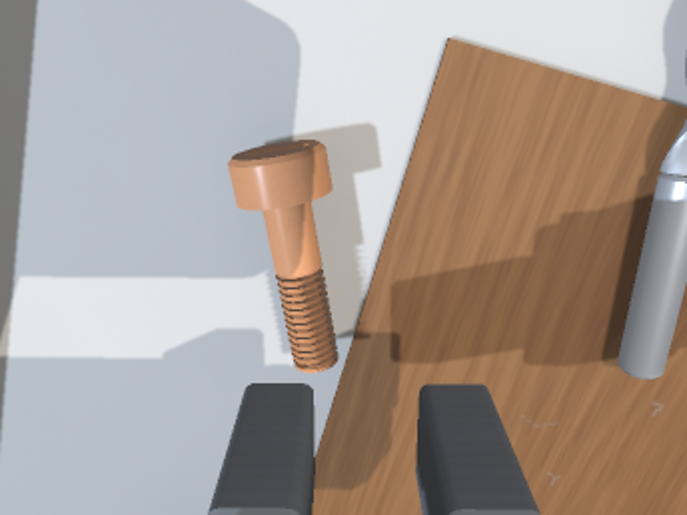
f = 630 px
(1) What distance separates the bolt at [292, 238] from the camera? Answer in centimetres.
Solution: 9.6 cm.
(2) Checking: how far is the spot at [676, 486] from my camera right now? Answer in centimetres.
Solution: 12.2 cm.
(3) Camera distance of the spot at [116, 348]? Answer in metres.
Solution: 0.117 m.
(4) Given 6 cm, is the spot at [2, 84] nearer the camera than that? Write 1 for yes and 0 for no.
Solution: 0
